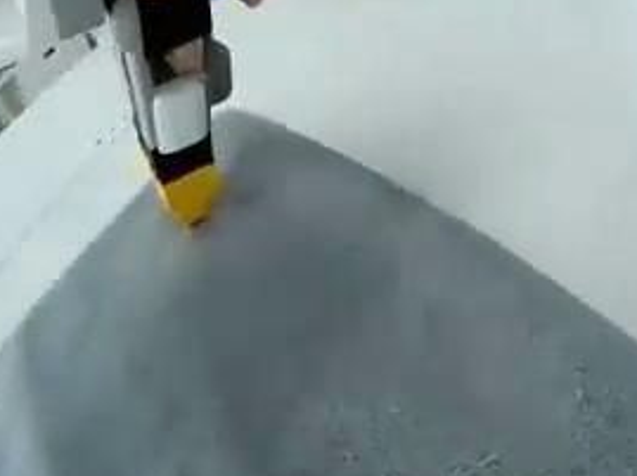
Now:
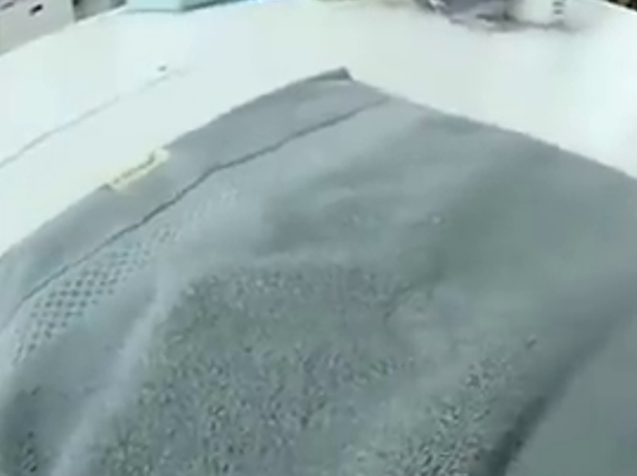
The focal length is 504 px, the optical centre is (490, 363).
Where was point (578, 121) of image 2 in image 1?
[564, 65]
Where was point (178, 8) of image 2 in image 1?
hidden
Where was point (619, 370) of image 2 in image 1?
out of view
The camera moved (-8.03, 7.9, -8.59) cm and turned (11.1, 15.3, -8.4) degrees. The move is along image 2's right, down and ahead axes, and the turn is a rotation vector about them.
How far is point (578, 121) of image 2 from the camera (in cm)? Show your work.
Match in image 1: (564, 65)
Lens distortion: too large to triangulate
Depth by eye ≈ 37.1 cm
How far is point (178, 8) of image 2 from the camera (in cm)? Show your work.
Match in image 1: hidden, so can't triangulate
Depth by eye ≈ 51.5 cm
